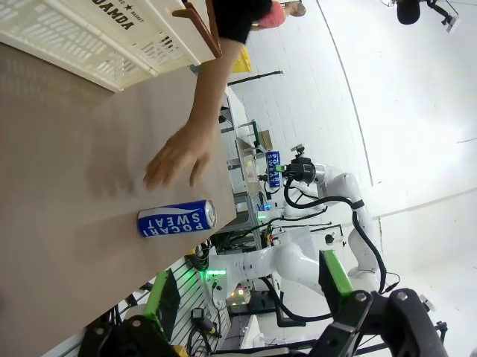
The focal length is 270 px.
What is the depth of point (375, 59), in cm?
375.4
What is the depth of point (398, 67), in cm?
364.4
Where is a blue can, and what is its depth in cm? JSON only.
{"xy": [196, 216], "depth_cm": 42.8}
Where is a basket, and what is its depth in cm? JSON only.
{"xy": [118, 44], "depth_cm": 29.9}
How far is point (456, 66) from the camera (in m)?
3.26
